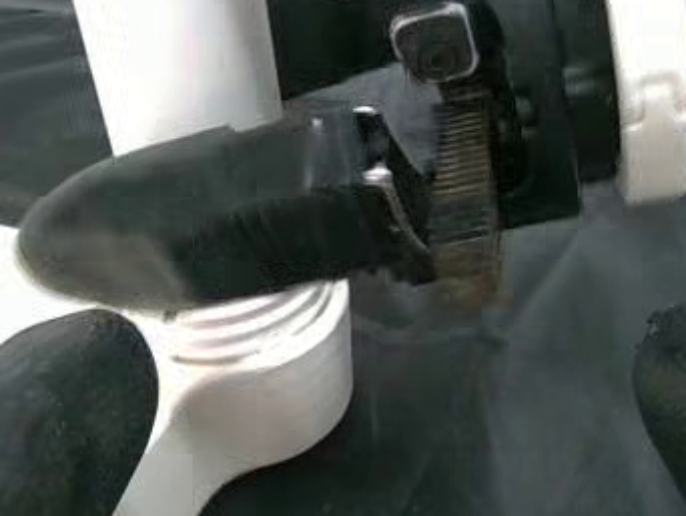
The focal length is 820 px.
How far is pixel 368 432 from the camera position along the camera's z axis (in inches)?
8.35

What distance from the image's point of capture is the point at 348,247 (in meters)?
0.118

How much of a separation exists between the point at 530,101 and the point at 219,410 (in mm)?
100

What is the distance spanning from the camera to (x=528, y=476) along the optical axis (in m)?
0.195

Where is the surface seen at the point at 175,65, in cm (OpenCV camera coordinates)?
(-3.0, -3.4, 14.5)

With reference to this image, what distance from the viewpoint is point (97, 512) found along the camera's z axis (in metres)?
0.079

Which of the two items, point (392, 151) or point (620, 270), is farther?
point (620, 270)

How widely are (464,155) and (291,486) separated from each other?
0.356 feet

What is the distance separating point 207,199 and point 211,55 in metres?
0.039

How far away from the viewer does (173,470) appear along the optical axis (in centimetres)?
17.6

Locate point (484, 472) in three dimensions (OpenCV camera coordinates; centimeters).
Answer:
(3.4, 5.2, 19.7)

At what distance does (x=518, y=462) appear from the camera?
199mm

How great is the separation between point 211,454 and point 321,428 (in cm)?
2.9

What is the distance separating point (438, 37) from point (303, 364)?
0.088m

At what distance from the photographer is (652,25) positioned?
11.2cm

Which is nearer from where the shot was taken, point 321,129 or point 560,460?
point 321,129

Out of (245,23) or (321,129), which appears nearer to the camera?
(321,129)

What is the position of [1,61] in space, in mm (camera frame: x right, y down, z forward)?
(-193, -110, 461)

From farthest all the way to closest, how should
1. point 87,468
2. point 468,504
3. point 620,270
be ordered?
point 620,270 → point 468,504 → point 87,468

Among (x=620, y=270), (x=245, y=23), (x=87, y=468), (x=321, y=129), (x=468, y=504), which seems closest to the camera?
(x=87, y=468)

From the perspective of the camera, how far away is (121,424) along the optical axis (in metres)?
0.087

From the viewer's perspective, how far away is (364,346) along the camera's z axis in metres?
0.241

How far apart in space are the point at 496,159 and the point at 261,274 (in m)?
0.041
